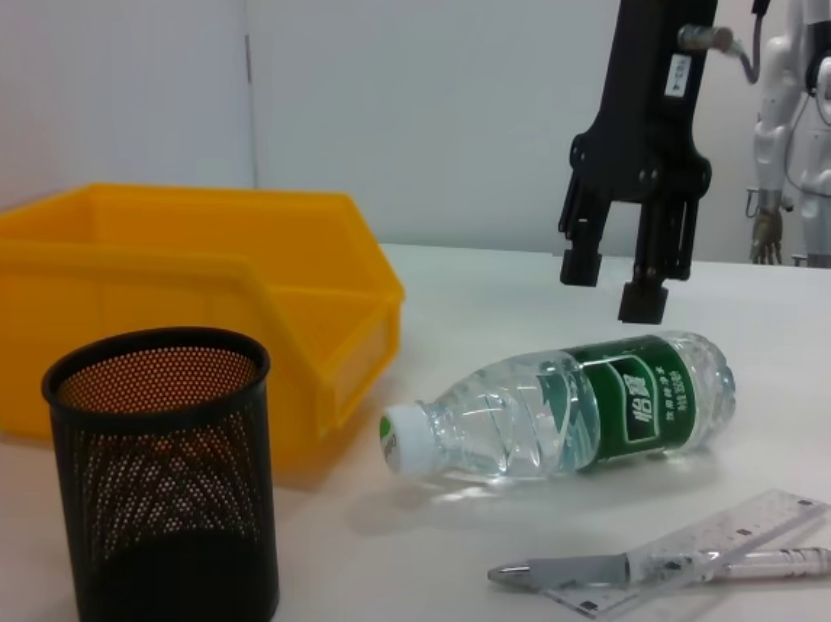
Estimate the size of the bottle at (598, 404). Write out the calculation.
Physical size: about 18.3 cm
Edge pixels: (381, 441), (733, 382)
Size in pixels = sqrt((733 - 381)^2 + (441 - 382)^2) = 357 px
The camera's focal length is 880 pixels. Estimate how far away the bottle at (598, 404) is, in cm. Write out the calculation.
Depth = focal length * physical size / size in pixels = 880 * 18.3 / 357 = 45.1 cm
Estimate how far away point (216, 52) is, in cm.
79.6
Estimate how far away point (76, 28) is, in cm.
59.6
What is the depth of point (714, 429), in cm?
45.3
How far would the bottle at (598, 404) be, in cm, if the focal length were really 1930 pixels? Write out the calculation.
Depth = focal length * physical size / size in pixels = 1930 * 18.3 / 357 = 98.9 cm
